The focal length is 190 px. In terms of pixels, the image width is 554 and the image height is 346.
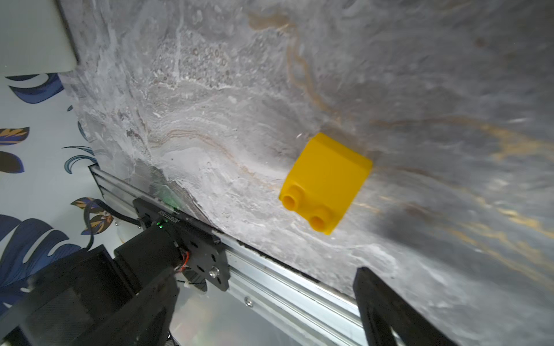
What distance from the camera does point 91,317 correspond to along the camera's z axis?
17.1 cm

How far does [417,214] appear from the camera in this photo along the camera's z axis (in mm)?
96

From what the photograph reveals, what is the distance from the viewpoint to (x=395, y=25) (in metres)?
0.075

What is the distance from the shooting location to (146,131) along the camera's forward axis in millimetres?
220

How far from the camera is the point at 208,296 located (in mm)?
291

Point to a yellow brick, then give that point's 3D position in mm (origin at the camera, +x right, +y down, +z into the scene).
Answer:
[325, 182], at (27, 6, 92)

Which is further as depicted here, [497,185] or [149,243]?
[149,243]

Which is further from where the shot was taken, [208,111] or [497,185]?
[208,111]

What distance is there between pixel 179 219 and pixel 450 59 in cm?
27.7

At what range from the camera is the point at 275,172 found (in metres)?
0.137

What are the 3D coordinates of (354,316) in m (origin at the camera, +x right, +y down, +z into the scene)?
(0.065, 0.103, 0.145)

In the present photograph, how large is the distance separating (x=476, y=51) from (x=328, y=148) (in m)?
0.058

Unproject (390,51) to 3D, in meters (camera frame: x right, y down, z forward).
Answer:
(0.050, -0.045, 0.079)

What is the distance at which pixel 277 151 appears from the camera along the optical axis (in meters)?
0.129

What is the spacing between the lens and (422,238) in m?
0.098

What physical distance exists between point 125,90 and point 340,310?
28.9cm

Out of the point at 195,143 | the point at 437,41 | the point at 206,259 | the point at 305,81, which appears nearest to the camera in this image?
the point at 437,41

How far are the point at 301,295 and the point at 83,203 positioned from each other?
0.498 meters
